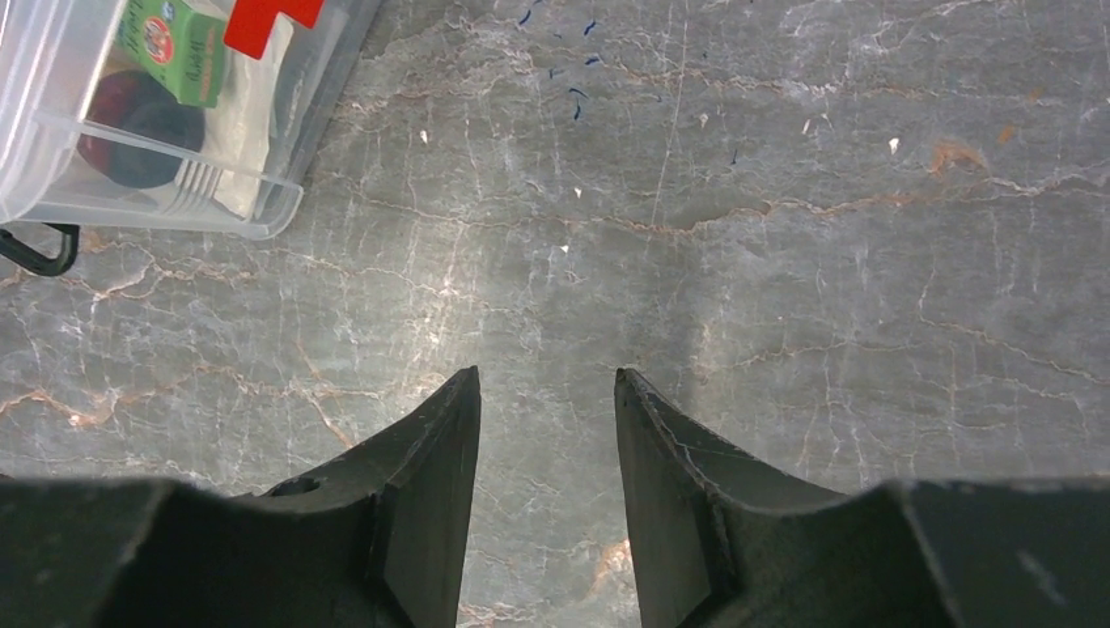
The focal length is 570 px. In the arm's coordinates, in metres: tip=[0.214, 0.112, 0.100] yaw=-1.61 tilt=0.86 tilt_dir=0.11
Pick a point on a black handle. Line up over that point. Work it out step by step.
Black handle: at (47, 267)
Going straight down, the gripper lands at: (585, 347)
Error right in the image: about -0.183 m
Error up in the image: about 0.032 m
Image right, in the arm's axes = (cos(yaw), sin(yaw)) = (cos(-1.61), sin(-1.61)) = (-0.039, -0.999)
Image up, in the arm's axes = (-sin(yaw), cos(yaw)) = (0.999, -0.039)
Move = error right * image right + error up * image up = -0.183 * (-0.039, -0.999) + 0.032 * (0.999, -0.039) = (0.039, 0.182) m
Target = tip + move = (0.214, 0.112) + (0.039, 0.182) = (0.253, 0.294) m
Distance to move = sqrt(0.039^2 + 0.182^2) = 0.186 m
Lined up already (within 0.02 m)? 0.186 >= 0.02, so no
